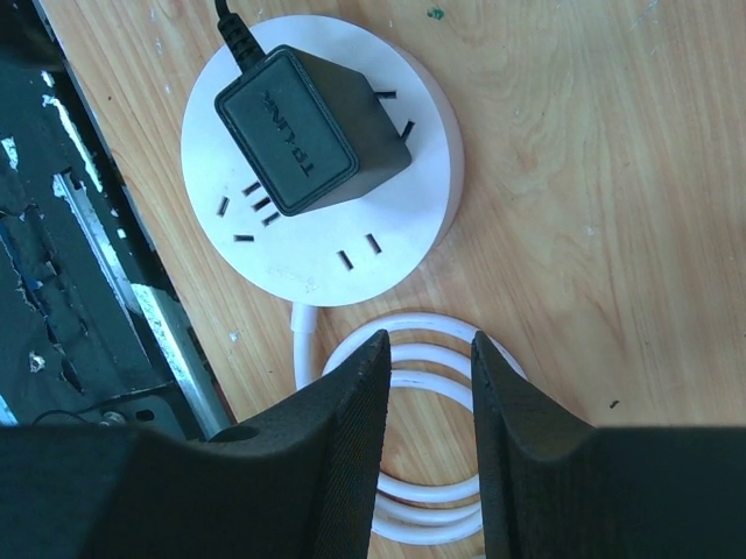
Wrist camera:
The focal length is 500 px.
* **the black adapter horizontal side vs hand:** left
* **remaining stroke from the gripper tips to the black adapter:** 1 in
